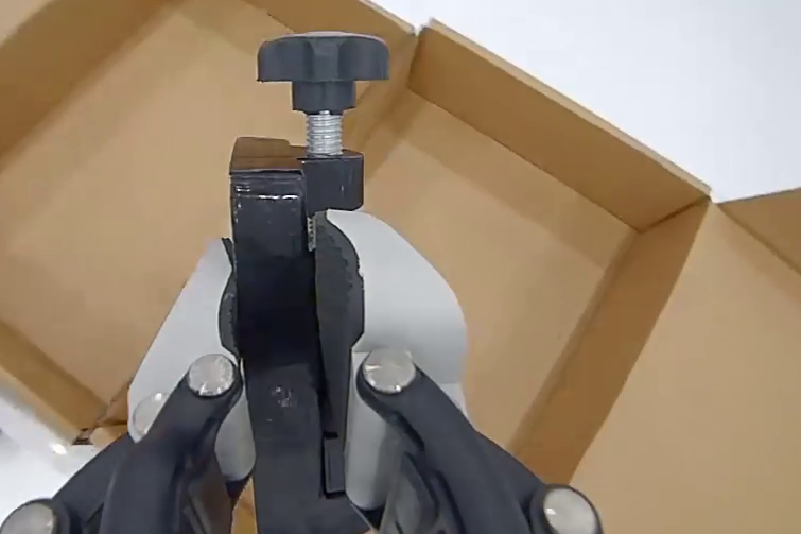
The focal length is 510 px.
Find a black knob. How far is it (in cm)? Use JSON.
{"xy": [320, 66], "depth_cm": 12.4}
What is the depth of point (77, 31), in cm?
37.1
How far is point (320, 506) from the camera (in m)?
0.126
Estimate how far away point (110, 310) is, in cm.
34.0
